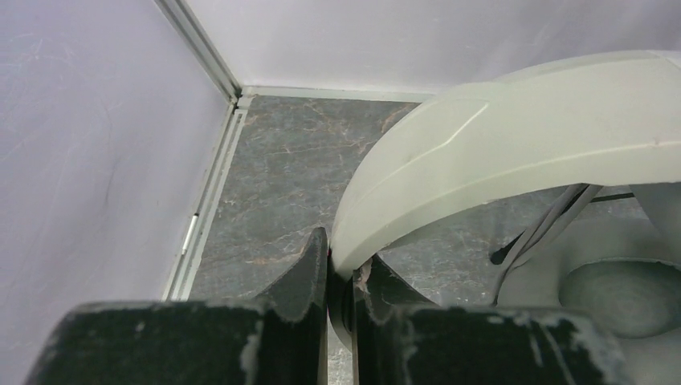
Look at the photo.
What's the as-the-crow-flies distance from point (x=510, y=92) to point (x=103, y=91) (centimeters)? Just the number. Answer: 54.9
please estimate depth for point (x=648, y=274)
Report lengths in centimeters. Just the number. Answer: 15.9
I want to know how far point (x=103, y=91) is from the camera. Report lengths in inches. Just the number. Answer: 18.5
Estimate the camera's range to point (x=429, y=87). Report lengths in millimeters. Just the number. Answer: 642
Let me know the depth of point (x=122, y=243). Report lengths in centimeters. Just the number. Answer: 52.6
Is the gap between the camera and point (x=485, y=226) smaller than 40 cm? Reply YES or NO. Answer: NO.
